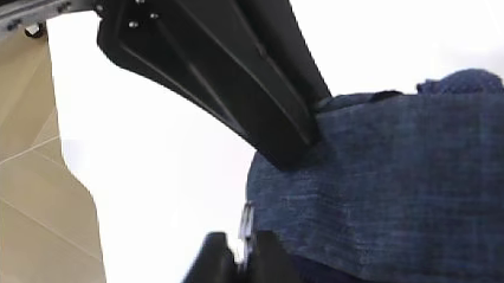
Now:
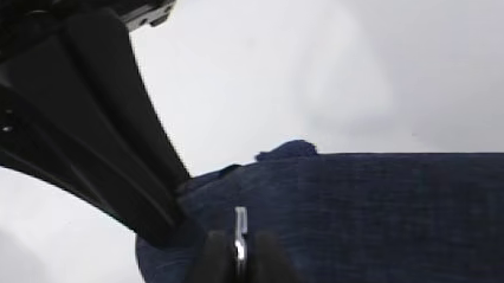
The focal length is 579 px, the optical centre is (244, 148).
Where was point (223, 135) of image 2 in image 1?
[341, 63]
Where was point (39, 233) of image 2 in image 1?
[152, 150]
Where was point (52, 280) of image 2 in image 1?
[163, 195]
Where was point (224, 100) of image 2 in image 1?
[345, 26]
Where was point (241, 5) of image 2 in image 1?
out of view
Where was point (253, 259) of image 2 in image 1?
on the gripper
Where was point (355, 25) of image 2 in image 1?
out of view
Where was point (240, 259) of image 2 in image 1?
on the gripper
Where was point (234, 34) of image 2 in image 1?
out of view
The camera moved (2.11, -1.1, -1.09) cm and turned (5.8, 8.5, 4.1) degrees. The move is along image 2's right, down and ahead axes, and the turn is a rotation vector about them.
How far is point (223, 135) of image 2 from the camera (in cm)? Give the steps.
Same point in image 1: (341, 63)
Lens distortion: small
Without the rotation = (341, 63) rotated by (-5.8, -8.5, -4.1) degrees = (250, 119)
Parallax in x = 250 - 223 = 27 px
Pixels from centre = 250 - 244 = 6 px
Depth = (focal length * move right - pixels from centre * move ahead) / parallax = (579 * 2.11 - 6 * (-1.09)) / 27 = (1221.69 - (-6.54)) / 27 = 1228.23 / 27 = 45.5 cm
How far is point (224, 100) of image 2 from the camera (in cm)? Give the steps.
Same point in image 1: (345, 26)
Lens distortion: small
Without the rotation = (345, 26) rotated by (-5.8, -8.5, -4.1) degrees = (251, 84)
Parallax in x = 251 - 224 = 27 px
Pixels from centre = 251 - 244 = 7 px
Depth = (focal length * move right - pixels from centre * move ahead) / parallax = (579 * 2.11 - 7 * (-1.09)) / 27 = (1221.69 - (-7.63)) / 27 = 1229.32 / 27 = 45.5 cm
